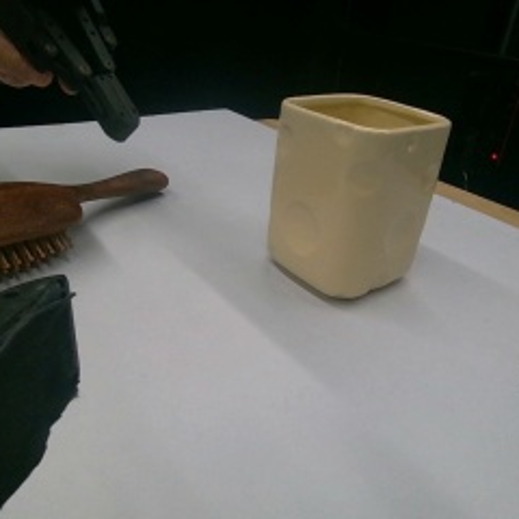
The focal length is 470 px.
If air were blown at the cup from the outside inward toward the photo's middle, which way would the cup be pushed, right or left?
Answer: left
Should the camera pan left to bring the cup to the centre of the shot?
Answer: no
